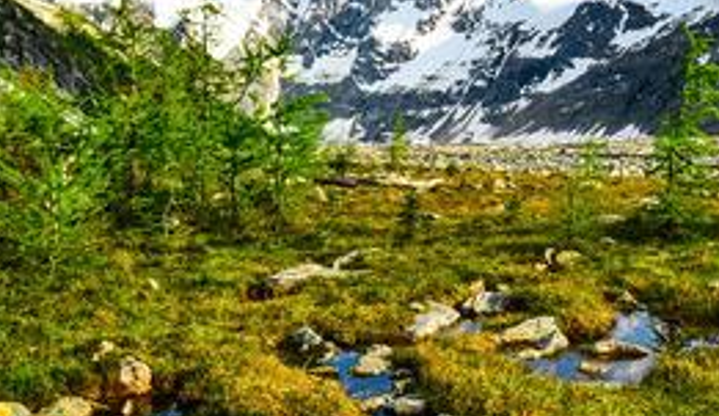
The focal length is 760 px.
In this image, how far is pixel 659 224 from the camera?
20444 mm

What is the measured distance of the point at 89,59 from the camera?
947 inches

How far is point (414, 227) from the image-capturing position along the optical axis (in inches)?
840

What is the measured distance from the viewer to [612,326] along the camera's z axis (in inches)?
496

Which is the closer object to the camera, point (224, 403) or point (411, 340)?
point (224, 403)

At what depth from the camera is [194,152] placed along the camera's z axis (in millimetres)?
20478

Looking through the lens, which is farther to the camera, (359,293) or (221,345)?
(359,293)

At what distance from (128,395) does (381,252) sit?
8.65m

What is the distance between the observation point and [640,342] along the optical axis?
11.8m

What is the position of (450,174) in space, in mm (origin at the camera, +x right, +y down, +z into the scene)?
(4886, -1697, 40494)

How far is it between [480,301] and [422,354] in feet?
10.8

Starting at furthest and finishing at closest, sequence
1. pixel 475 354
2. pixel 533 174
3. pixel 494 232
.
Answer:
pixel 533 174
pixel 494 232
pixel 475 354

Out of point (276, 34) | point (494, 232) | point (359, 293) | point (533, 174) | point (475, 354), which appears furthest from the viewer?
point (533, 174)

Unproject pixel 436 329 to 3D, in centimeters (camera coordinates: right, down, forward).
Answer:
(128, 200, 1239)

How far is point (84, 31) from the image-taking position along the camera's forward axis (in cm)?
2331

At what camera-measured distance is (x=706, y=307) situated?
1311cm

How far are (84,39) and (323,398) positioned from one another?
17.6m

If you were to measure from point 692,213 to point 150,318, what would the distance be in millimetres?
15402

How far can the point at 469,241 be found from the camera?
63.3ft

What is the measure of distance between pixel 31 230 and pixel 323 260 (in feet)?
20.0

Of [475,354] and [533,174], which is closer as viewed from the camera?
[475,354]

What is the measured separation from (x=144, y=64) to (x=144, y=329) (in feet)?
42.8

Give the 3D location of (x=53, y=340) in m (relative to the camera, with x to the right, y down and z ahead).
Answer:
(-4.42, 1.94, 11.16)
